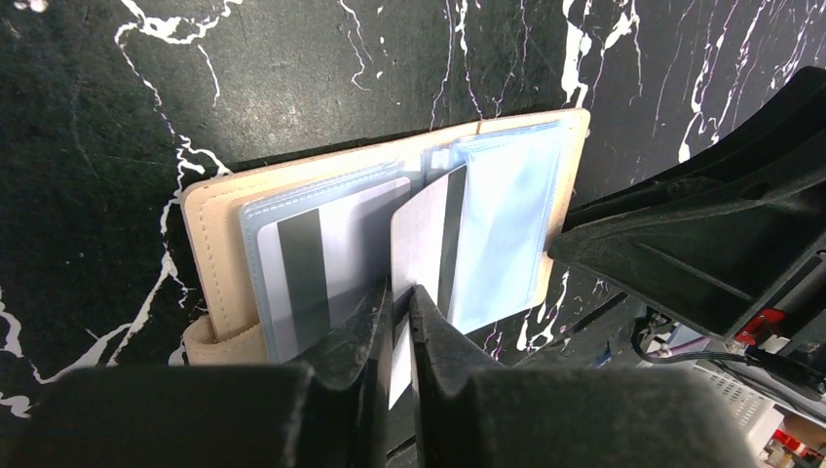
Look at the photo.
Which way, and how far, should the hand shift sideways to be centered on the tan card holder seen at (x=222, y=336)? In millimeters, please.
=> Best guess: 51 millimeters left.
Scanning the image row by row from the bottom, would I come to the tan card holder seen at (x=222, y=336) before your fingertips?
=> Yes.
